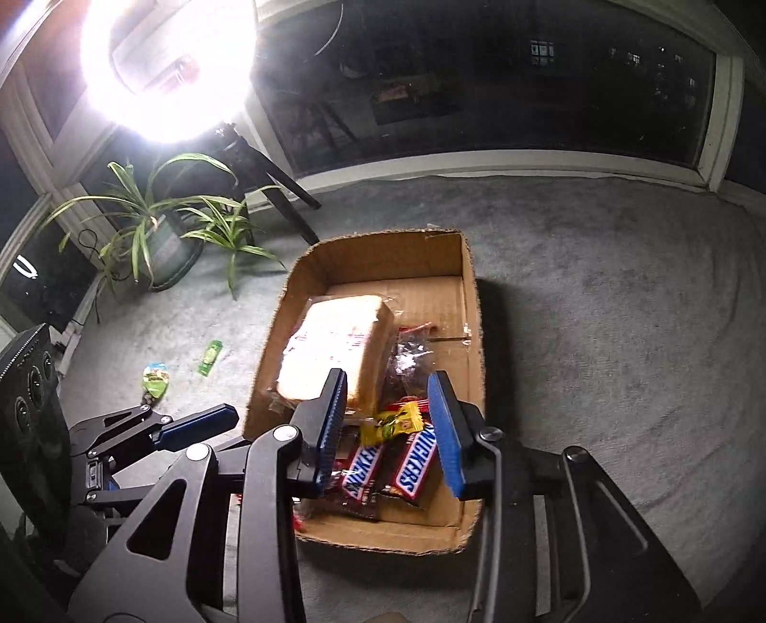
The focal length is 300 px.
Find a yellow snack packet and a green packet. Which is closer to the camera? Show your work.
Yellow snack packet: pixel (405, 420), depth ≈ 20.8 cm
Green packet: pixel (214, 349), depth ≈ 33.3 cm
Comparison: 20.8 < 33.3
Closer to the camera: yellow snack packet
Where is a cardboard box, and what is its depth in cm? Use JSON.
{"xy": [424, 269], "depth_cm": 30.3}
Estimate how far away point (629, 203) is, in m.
0.310
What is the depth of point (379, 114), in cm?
39.0
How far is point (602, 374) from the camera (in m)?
0.207
